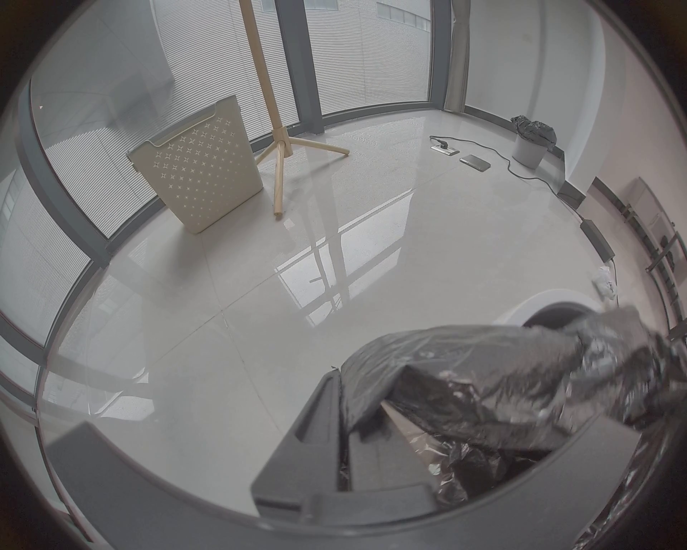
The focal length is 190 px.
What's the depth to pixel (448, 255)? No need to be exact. about 40 centimeters
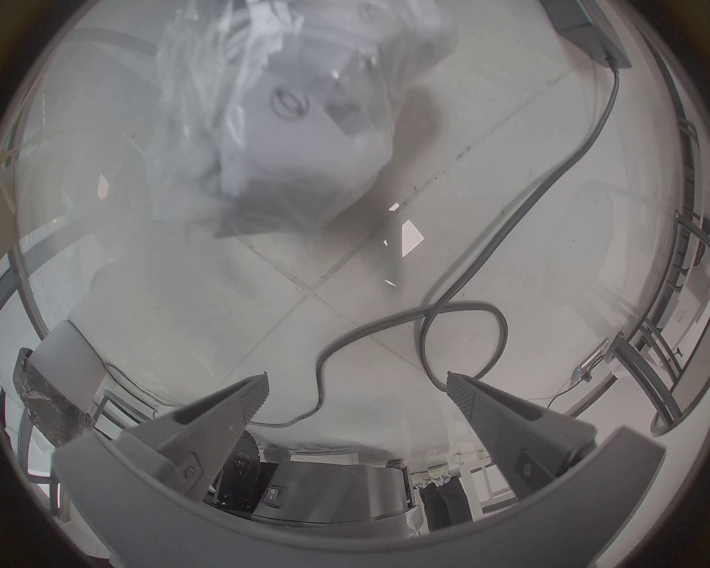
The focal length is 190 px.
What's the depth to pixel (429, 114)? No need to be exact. about 8 centimeters
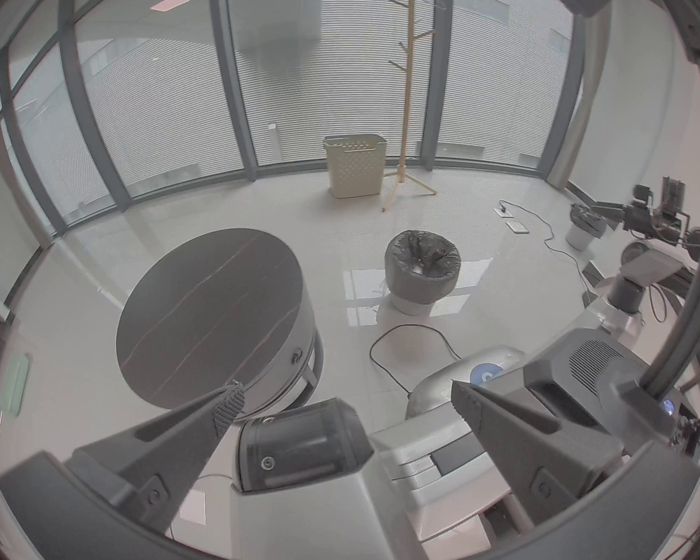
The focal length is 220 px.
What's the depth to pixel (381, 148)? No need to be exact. about 117 centimeters
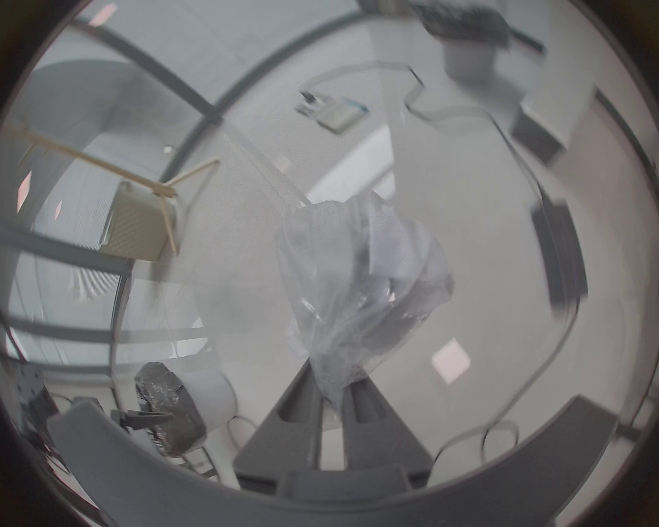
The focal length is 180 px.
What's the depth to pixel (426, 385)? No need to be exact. about 28 centimeters
